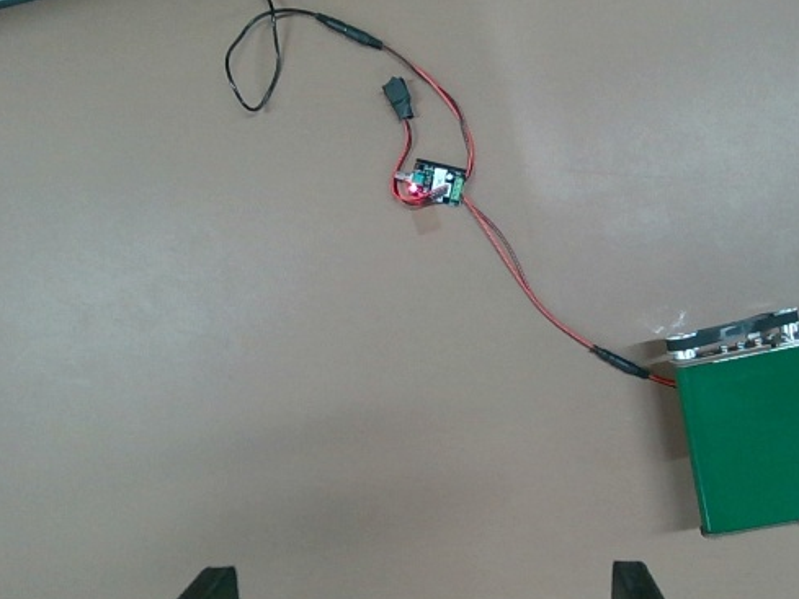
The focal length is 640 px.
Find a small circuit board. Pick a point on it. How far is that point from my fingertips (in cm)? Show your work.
Where the fingertips would meet: at (429, 579), depth ≈ 16.4 cm
Small circuit board: at (433, 178), depth ≈ 59.1 cm
Ahead = object depth − fingertip depth = 59.1 − 16.4 = 42.7 cm
Right of the fingertips ≈ -2.3 cm
Down from the fingertips ≈ -21.3 cm
Straight-line distance = √(ahead² + right² + down²) = √(42.7² + (-2.3)² + (-21.3)²) = 47.8 cm
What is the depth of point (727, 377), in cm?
53.4
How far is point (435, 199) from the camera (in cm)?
60.2
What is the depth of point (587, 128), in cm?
58.8
